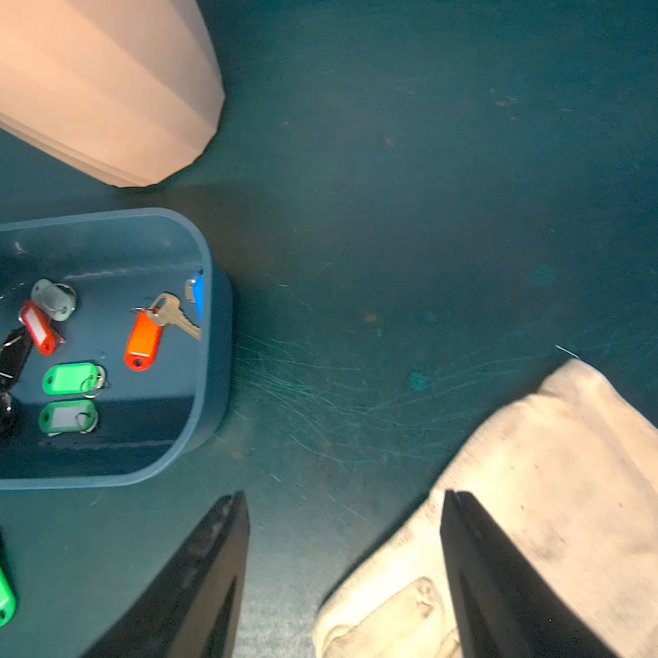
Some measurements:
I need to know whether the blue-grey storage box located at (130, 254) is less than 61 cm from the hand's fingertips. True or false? true
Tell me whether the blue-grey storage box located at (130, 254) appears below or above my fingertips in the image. above
